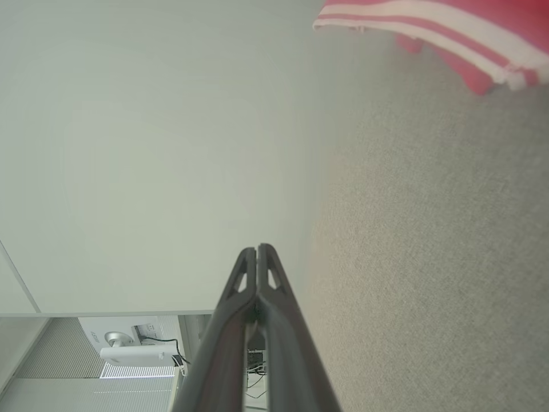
* **the surface at x=132, y=24 depth:** 59.4 cm
* **true distance the surface at x=434, y=278 to the surface at x=53, y=71:** 81.2 cm
* **the surface at x=53, y=71 depth value:** 61.0 cm
